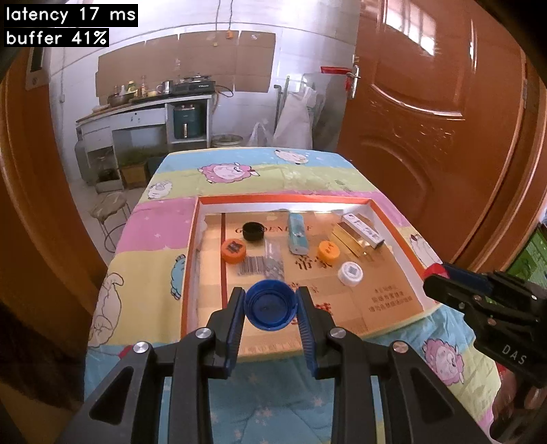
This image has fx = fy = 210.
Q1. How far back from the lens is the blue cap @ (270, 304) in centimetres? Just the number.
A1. 11.8

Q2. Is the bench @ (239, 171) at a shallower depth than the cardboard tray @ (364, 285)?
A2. no

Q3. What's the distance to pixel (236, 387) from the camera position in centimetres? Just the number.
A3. 14.8

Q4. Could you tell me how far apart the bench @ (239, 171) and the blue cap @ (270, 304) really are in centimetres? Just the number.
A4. 38.2

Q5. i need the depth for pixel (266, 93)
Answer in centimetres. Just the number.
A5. 164.3

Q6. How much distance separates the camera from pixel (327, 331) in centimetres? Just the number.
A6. 7.8

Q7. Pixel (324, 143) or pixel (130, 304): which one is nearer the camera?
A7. pixel (130, 304)

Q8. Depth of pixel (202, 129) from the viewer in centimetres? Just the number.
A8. 144.6

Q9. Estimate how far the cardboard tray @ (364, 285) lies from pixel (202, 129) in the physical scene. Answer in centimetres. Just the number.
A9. 166.0

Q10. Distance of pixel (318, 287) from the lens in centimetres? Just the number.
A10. 23.4

